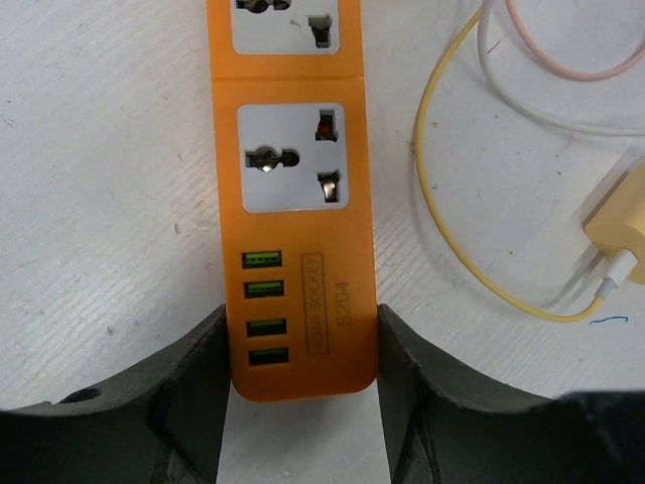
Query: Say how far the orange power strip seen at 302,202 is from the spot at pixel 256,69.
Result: Approx. 4.4 cm.
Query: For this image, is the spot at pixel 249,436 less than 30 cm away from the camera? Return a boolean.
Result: True
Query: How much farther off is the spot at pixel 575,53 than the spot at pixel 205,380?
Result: Approx. 8.4 cm.
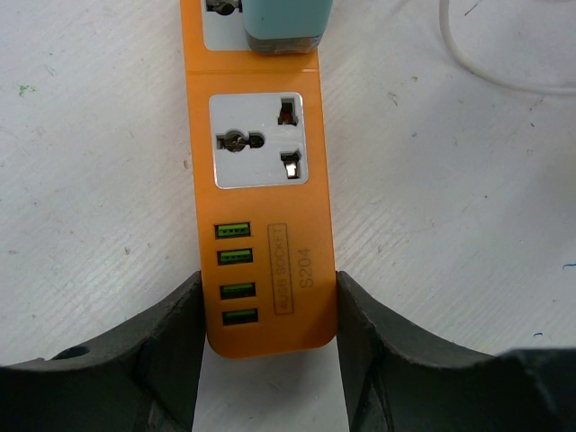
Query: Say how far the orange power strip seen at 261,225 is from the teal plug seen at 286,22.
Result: Approx. 6.8 cm.
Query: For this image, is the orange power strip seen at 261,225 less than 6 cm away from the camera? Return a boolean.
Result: False
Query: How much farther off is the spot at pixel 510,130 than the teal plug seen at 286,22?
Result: Approx. 6.6 cm.
